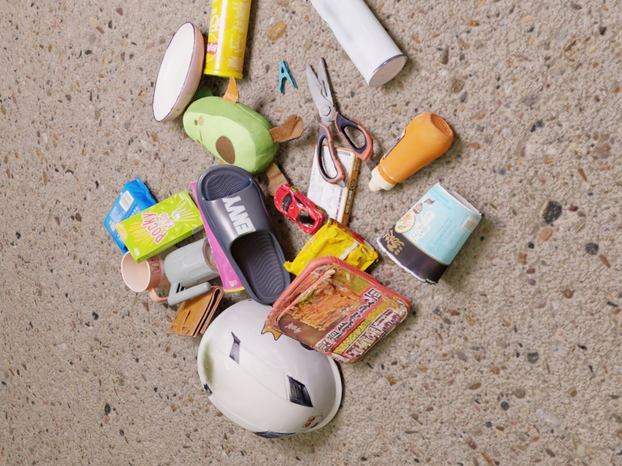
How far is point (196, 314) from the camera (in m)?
1.117
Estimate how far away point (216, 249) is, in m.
1.043
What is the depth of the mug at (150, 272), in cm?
120.1
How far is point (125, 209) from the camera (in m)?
1.242
